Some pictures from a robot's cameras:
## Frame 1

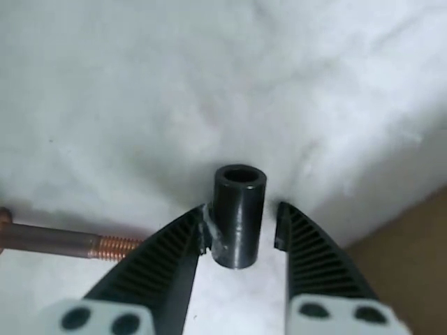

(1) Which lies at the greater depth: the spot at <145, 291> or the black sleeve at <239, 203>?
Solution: black sleeve at <239, 203>
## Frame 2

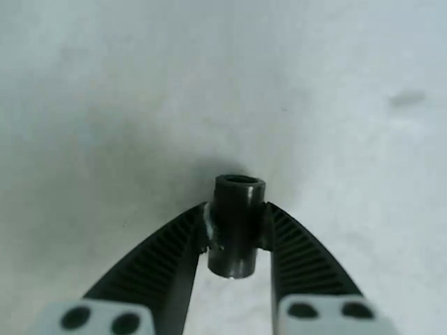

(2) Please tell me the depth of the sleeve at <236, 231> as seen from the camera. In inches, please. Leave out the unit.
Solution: 4.9
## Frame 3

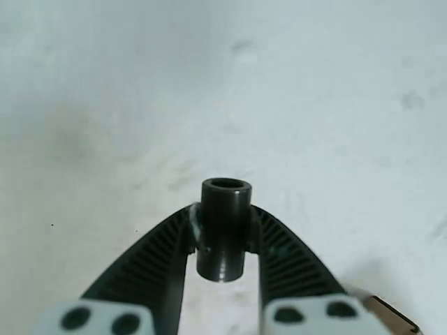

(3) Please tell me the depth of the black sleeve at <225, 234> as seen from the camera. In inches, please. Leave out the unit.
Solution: 4.9
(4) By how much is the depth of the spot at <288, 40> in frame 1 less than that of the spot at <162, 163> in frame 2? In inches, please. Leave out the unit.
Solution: 0.9
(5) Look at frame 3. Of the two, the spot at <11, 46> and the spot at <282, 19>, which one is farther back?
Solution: spot at <282, 19>
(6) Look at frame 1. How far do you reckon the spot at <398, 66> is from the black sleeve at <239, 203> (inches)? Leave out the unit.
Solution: 3.3
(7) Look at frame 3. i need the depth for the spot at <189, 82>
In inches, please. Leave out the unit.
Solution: 8.5
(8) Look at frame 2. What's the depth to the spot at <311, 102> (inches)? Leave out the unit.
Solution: 5.4
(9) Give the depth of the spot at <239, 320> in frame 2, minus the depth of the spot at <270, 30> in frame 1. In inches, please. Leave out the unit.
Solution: 1.5
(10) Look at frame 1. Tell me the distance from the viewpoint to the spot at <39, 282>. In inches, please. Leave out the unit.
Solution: 6.5
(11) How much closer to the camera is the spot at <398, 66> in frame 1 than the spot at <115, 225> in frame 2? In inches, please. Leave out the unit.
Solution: 0.9
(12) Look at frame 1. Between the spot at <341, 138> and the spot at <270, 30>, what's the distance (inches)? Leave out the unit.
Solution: 2.1
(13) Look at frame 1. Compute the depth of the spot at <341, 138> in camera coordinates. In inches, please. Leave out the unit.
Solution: 5.4
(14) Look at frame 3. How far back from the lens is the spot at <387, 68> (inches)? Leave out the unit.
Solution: 9.5
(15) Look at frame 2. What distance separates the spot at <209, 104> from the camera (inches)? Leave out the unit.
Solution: 5.5
